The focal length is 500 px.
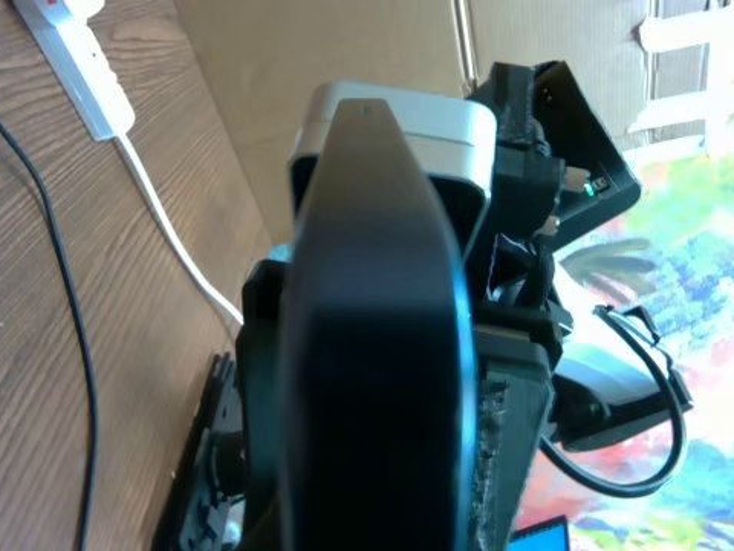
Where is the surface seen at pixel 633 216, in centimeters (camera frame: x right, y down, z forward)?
(54.7, -12.1, 100.9)

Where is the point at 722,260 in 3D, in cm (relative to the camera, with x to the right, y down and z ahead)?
(78.3, -3.2, 107.9)

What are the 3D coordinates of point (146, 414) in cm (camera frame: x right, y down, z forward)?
(-20.3, 12.7, 45.5)

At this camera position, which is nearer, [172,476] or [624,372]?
[624,372]

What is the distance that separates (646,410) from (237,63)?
76.2 cm

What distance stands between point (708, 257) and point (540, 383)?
1.18 meters

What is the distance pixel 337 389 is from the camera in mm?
46

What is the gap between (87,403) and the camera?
1.267 feet

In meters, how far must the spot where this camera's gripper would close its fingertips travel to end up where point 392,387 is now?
0.05

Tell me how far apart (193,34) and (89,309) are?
0.56 m

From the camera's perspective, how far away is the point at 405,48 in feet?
2.67

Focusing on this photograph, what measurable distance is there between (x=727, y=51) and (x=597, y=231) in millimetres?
374

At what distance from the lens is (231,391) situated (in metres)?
0.58

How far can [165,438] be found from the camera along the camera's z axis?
1.567ft

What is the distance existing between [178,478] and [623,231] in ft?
3.10

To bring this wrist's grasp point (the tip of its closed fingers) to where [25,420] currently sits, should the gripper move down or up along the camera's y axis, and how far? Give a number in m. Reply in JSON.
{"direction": "down", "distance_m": 0.062}

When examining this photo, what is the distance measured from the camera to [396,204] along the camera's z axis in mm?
62

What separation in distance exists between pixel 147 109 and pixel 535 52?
2.027ft

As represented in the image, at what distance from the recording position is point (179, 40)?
75.6 cm

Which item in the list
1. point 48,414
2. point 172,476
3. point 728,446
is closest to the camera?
point 48,414

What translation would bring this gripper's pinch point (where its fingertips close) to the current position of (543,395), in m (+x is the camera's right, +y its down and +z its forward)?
(0.047, -0.002, 0.035)

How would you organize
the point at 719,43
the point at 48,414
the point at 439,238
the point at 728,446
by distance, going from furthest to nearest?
the point at 728,446, the point at 719,43, the point at 48,414, the point at 439,238

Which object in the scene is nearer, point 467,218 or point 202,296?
point 467,218

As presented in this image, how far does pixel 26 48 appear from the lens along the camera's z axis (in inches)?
16.31

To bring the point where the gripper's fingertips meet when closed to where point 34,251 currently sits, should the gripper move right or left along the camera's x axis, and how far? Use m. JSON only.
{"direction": "left", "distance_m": 0.248}

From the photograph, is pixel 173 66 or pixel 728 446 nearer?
pixel 173 66

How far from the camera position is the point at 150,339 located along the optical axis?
0.49 meters
